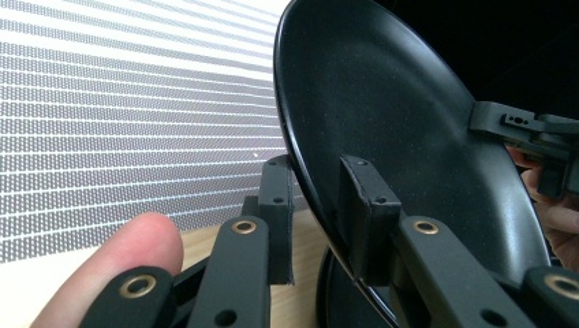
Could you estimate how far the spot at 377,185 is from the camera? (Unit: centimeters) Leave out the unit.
8
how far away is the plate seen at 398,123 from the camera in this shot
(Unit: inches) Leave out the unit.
8
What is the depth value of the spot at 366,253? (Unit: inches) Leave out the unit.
3
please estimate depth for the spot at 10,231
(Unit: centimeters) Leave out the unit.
15
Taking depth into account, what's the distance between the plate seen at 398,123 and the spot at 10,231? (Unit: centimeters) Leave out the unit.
23
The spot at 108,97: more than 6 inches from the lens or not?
Yep
